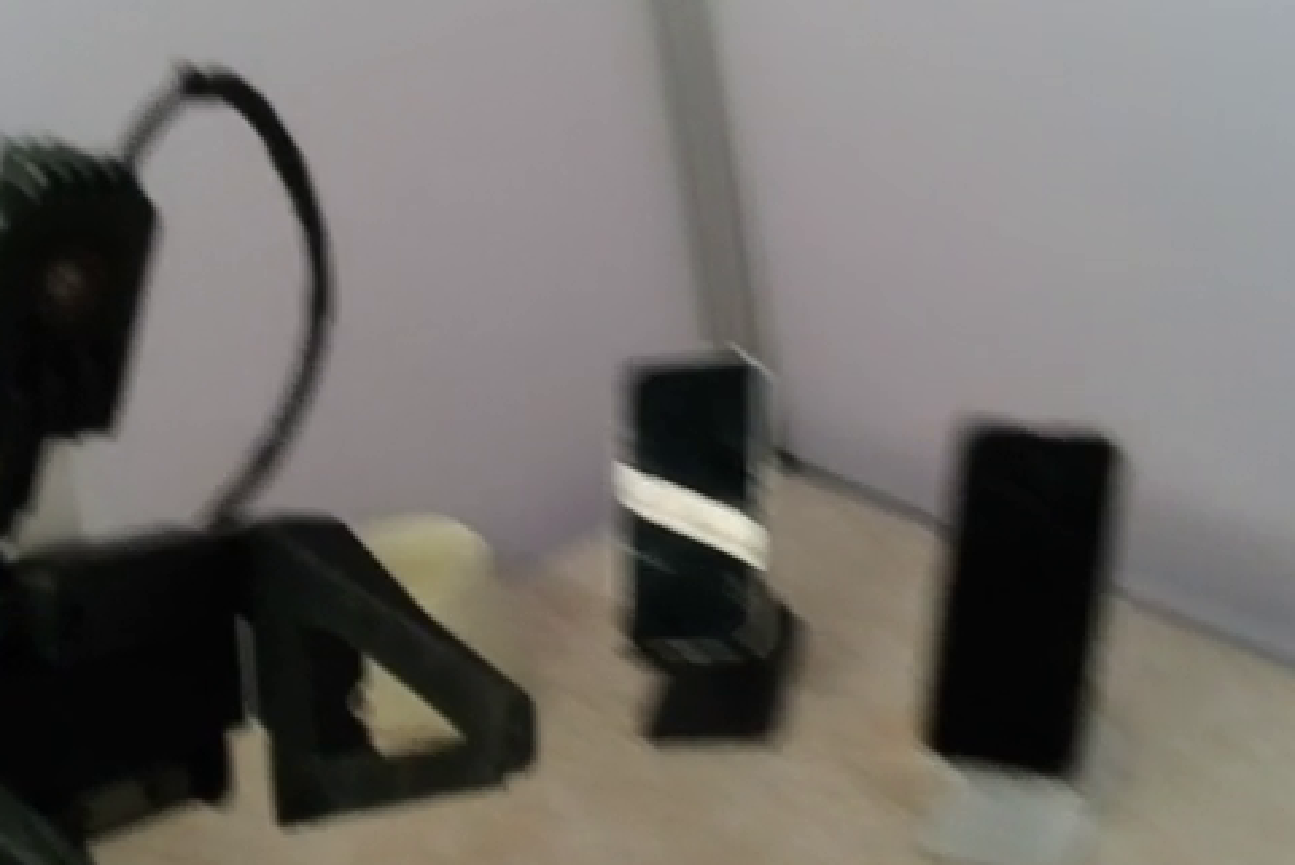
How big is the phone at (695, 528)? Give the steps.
Physical size ≈ 14.8 cm
Edge pixels: (691, 363), (699, 662)
Size in the image = √((699 − 691)² + (662 − 363)²) = 299 px
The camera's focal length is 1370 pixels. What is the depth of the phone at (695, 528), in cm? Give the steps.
Distance from the camera = focal length × physical size ÷ size in the image = 1370 × 14.8 ÷ 299 = 67.8 cm
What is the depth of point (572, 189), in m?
0.874
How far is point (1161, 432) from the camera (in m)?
0.696
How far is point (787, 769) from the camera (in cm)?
65.5
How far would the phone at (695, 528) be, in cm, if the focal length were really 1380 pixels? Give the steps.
Distance from the camera = focal length × physical size ÷ size in the image = 1380 × 14.8 ÷ 299 = 68.3 cm
